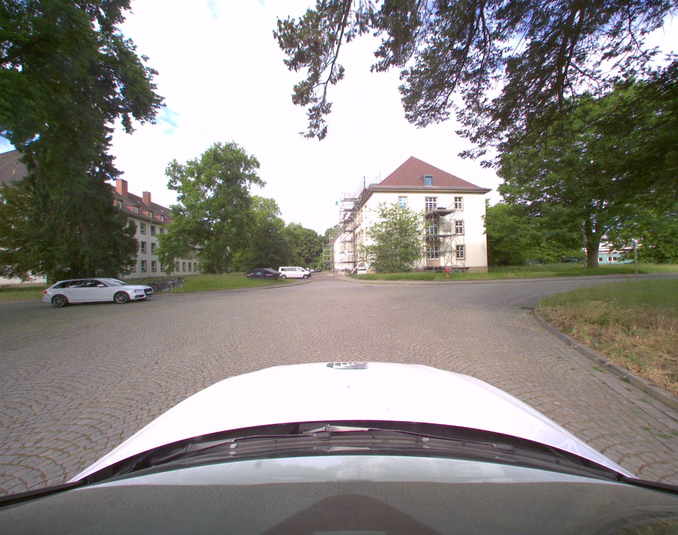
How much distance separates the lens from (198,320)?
8.03m

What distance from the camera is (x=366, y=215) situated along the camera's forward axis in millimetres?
40787

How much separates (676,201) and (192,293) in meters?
23.7

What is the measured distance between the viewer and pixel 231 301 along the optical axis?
41.9 ft

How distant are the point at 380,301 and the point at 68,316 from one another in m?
12.8

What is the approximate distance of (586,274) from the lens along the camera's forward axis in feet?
78.6

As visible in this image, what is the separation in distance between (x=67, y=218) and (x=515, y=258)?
6301 cm

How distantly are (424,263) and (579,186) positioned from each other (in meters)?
31.6

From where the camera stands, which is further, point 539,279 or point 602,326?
point 539,279

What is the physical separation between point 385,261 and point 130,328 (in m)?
23.8

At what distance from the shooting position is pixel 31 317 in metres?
10.3

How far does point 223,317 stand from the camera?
843 centimetres

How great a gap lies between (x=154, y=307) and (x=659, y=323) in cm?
1615

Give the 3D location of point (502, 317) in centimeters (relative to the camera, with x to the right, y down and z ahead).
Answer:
(461, 149, 736)

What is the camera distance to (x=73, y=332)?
725 centimetres

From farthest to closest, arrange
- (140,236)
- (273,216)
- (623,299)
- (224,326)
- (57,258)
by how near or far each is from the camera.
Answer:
(273,216)
(140,236)
(57,258)
(623,299)
(224,326)

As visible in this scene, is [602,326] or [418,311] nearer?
[602,326]

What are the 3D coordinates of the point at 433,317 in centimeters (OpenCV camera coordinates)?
(269, 154, 764)

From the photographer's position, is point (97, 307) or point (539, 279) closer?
point (97, 307)

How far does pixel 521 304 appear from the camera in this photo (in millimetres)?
9950

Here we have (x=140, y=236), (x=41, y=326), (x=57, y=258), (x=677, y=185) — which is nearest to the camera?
(x=677, y=185)

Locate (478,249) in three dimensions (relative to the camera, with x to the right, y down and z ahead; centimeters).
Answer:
(1946, -232, 3670)

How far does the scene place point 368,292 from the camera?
15.4 meters
